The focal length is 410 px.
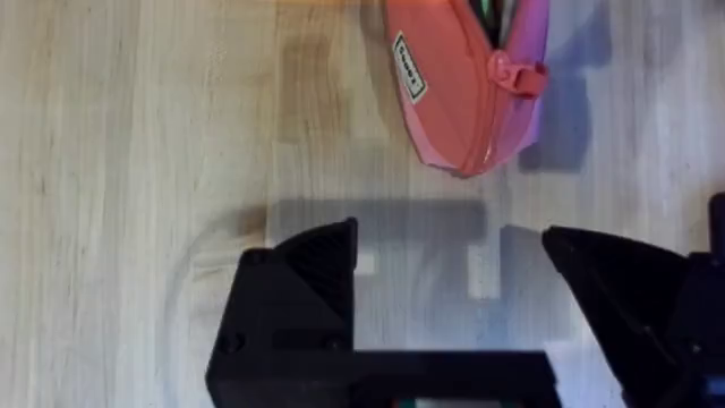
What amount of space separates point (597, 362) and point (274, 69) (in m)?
0.28

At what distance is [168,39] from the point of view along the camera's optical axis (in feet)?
0.91

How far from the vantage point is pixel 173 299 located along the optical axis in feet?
0.86

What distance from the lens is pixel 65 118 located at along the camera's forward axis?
272mm

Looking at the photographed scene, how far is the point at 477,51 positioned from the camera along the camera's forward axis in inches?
7.30

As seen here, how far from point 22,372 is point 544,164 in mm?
358

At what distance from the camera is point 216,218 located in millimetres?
267

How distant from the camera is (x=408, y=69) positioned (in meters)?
0.24

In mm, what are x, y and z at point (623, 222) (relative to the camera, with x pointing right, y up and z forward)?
(172, -9, 268)

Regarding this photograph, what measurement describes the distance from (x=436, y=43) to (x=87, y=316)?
267 mm

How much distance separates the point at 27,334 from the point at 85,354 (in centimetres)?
3.9

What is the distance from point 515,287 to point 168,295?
0.727 ft

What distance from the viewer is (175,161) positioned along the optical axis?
0.885 ft

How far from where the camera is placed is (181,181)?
0.881 feet

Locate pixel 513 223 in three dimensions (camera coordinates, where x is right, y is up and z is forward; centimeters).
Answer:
(10.0, -1.0, 26.8)

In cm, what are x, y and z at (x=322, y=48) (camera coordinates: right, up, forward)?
(-2.5, 10.8, 27.7)

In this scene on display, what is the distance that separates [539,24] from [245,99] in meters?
0.18

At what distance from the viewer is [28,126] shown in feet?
0.89
